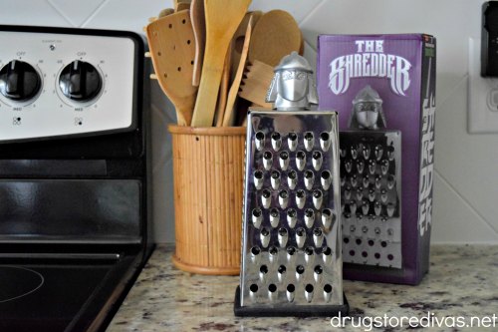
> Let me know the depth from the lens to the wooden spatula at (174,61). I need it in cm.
Maybe 98.5 centimeters.
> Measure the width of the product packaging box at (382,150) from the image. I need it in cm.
That'd be about 9.7 centimeters.
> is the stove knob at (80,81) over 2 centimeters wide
Yes.
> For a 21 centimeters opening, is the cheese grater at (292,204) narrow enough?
Yes.
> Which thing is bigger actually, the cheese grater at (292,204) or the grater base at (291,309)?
my pick is the cheese grater
